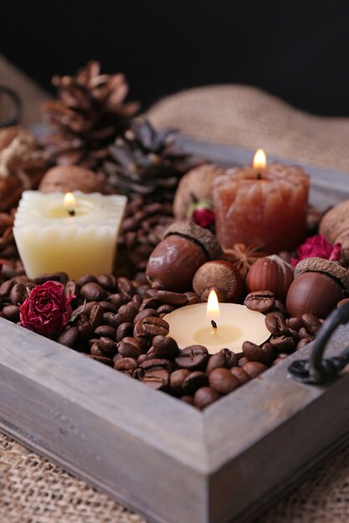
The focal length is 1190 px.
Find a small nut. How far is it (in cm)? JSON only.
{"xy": [270, 276], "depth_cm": 46.6}
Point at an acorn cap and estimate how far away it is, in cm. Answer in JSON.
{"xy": [197, 237], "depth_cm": 48.2}
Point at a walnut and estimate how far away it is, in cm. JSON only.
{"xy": [70, 180], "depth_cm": 57.6}
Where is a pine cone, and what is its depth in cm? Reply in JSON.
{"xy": [86, 116], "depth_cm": 65.7}
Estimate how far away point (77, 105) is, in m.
0.655
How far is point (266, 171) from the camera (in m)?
0.524
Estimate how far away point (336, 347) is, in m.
0.418
